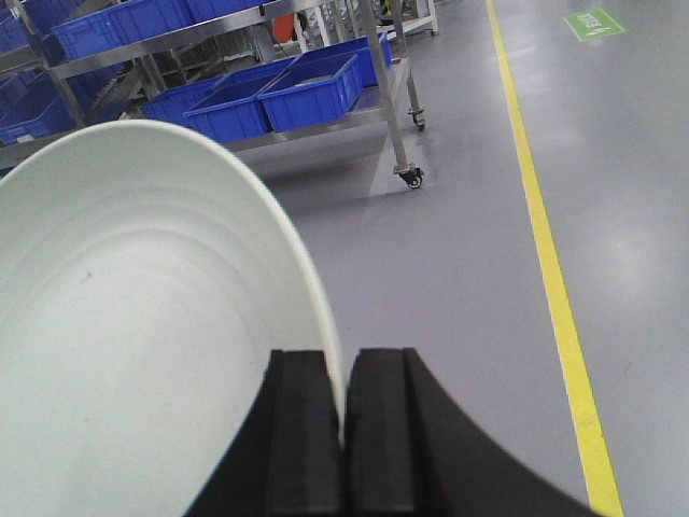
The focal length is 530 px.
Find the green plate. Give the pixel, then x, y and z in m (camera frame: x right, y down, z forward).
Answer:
(141, 345), at (-0.071, 0.037, 0.191)

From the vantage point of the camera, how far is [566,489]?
106.9 cm

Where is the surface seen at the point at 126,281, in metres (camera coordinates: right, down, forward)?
(-0.080, 0.015, 0.199)

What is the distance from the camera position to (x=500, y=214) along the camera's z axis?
1954 millimetres

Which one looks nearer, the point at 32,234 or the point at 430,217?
the point at 32,234

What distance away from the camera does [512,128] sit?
100.06 inches

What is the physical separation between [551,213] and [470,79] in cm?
172.4

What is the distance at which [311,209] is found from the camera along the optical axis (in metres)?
2.476

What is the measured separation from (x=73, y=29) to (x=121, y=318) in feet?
8.646

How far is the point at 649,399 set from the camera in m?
1.159

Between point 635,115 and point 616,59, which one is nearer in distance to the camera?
point 635,115

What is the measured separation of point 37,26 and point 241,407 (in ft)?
9.380

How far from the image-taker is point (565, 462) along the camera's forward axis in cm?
111.0

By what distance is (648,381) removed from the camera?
1195 millimetres

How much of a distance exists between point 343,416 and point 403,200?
2205mm

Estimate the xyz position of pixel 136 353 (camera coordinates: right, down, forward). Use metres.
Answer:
(-0.072, 0.039, 0.188)

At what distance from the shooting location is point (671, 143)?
1.997 metres

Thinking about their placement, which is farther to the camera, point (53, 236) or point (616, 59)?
point (616, 59)
